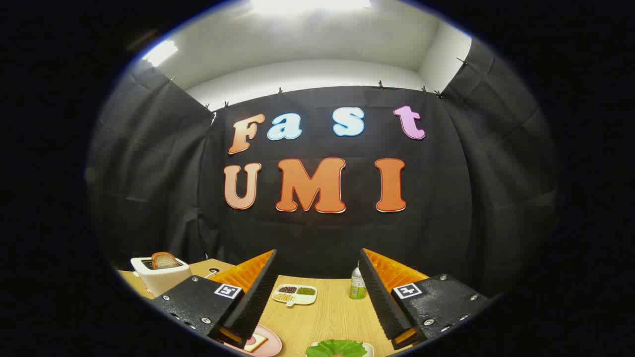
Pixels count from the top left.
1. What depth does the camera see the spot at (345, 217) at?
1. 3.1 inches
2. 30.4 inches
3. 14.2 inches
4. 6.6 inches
2
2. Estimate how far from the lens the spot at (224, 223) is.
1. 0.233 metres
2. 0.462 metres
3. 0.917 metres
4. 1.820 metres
3
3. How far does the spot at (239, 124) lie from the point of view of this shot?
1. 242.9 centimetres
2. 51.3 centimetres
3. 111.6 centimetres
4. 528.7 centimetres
3
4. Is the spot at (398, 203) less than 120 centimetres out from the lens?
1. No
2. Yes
2
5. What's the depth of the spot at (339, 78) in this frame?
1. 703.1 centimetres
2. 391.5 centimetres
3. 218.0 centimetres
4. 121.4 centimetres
4
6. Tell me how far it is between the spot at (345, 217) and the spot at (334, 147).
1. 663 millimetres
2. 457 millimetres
2
